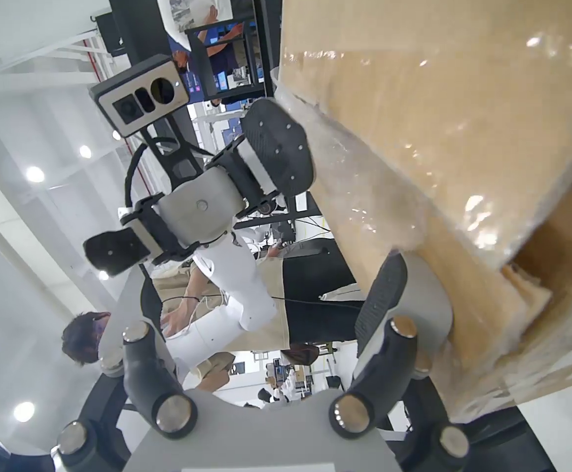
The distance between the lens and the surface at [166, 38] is 28 inches.
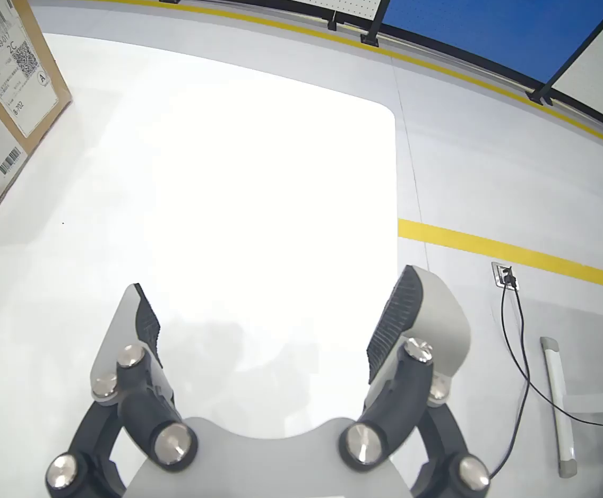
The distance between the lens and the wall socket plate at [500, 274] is 44 inches.
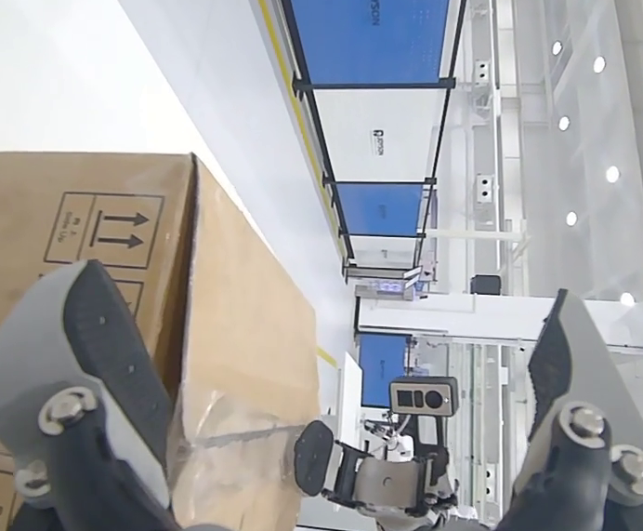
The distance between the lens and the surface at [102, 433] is 3 inches.
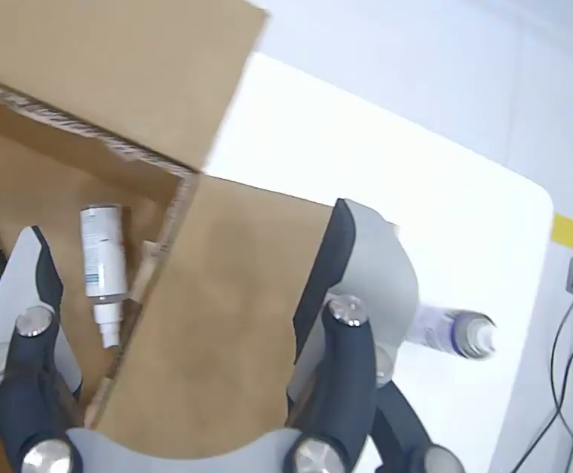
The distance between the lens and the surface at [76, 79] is 8 inches.
